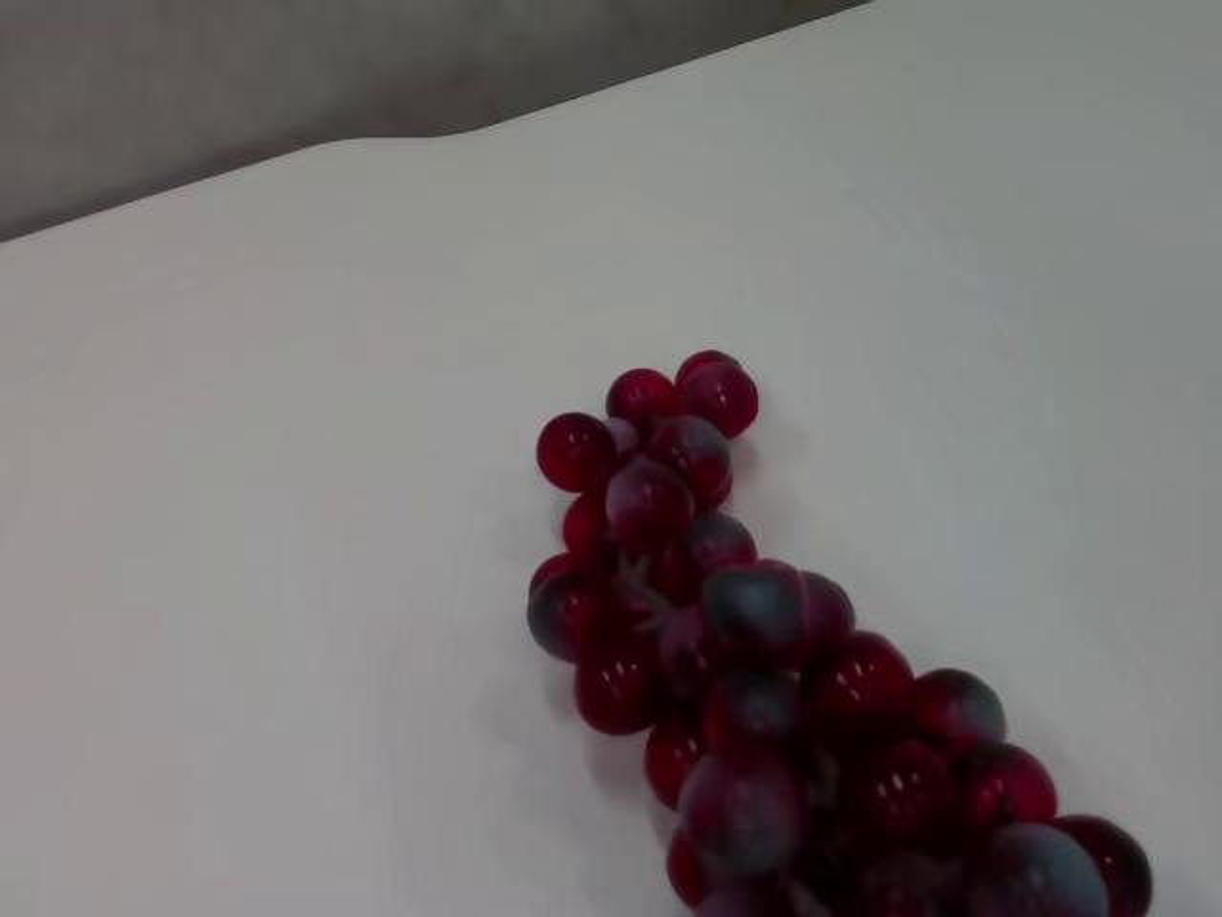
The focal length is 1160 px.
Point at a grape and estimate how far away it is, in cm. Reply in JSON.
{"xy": [575, 453], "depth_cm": 26.4}
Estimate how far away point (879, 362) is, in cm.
31.1
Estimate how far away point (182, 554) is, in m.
0.30
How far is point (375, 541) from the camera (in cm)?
29.3
